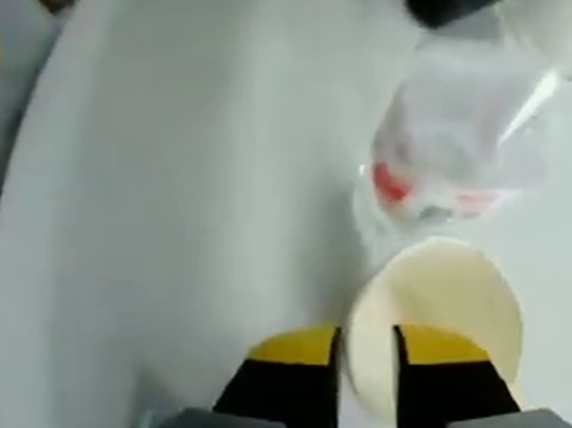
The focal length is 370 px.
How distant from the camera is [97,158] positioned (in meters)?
0.215

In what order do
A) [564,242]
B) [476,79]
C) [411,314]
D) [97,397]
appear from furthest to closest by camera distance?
[564,242] → [97,397] → [411,314] → [476,79]

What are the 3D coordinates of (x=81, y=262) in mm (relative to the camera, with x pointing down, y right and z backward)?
(32, -121, -195)

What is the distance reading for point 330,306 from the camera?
0.191 m

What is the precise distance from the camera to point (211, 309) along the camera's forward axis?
0.622 ft

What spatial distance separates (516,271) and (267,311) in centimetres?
14.9

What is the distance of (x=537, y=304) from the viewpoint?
0.188 meters

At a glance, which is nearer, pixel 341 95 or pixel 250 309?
pixel 250 309

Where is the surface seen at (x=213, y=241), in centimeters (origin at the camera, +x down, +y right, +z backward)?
(1.5, -4.0, -20.1)

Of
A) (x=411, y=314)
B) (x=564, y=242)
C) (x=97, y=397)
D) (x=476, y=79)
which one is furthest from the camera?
(x=564, y=242)

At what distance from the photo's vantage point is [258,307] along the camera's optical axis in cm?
19.0

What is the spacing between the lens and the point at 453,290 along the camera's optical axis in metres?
0.133

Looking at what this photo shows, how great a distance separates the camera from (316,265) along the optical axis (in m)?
0.198

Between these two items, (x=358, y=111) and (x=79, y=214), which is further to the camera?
(x=358, y=111)

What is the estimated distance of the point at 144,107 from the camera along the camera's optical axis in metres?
0.227

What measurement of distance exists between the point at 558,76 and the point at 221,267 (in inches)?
6.86

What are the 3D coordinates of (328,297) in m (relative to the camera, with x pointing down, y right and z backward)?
(0.044, 0.021, -0.192)

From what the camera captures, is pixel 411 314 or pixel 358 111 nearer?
pixel 411 314

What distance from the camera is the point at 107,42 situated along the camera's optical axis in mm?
245

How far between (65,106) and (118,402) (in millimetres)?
194

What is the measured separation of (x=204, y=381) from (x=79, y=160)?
15.2 cm

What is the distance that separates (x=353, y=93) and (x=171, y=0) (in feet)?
0.567

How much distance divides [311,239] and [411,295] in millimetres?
81
